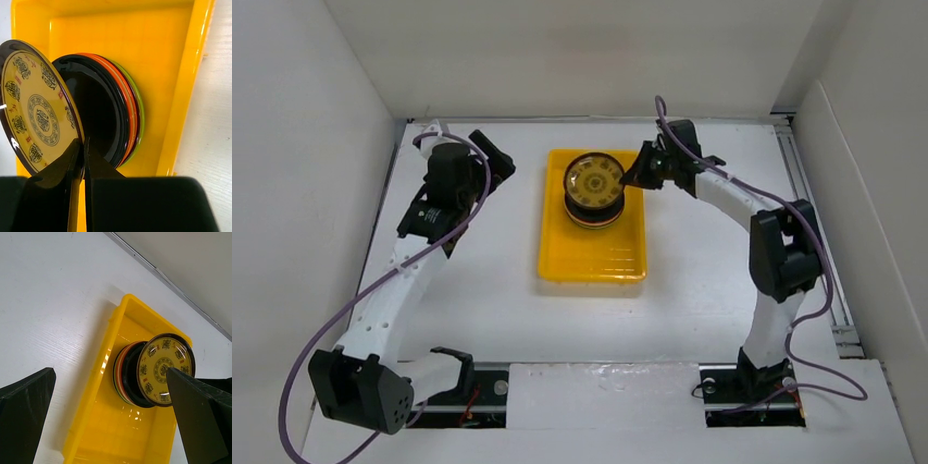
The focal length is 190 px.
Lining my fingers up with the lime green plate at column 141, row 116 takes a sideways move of 2.3 in to the right.
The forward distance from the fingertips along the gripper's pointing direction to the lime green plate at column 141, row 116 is 1.8 in.
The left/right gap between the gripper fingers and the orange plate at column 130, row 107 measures 1.7 in to the right.
